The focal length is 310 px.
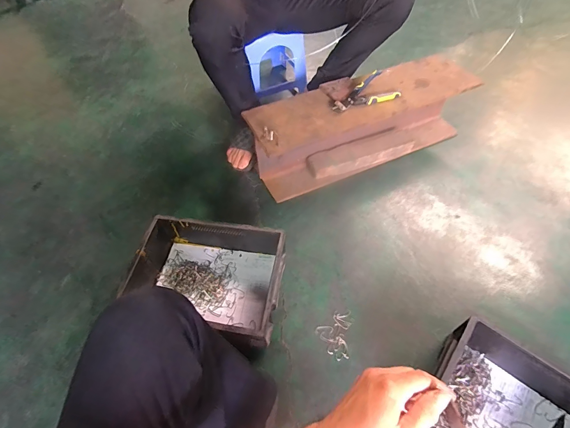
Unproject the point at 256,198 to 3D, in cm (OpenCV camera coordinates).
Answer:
(-8.9, -4.7, 95.1)

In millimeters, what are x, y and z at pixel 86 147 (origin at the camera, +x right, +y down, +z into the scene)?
(-711, -236, 1097)

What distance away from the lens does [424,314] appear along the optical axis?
762 millimetres

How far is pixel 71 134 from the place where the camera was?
113.1cm

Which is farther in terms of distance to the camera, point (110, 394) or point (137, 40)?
point (137, 40)

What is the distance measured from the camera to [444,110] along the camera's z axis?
1165 mm

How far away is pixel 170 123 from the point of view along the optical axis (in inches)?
46.27

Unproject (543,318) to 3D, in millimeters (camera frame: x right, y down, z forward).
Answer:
(618, 249, 773)

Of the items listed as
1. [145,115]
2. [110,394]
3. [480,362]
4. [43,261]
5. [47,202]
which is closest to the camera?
[110,394]

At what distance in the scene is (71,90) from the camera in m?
1.333

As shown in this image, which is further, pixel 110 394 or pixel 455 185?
pixel 455 185

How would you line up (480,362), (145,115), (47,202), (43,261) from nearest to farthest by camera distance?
(480,362), (43,261), (47,202), (145,115)

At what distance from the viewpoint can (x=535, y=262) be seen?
84.3 centimetres

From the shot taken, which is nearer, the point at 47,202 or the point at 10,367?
the point at 10,367

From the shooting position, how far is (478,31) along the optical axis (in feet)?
4.770

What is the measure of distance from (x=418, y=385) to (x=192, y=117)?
115.4cm

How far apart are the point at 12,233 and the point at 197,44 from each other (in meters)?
0.783

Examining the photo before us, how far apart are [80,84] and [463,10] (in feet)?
5.953

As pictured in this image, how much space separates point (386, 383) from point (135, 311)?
10.13 inches

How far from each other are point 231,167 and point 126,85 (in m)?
0.718

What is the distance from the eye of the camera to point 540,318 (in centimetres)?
77.4

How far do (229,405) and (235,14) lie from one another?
2.472ft

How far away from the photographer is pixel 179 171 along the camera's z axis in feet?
3.390
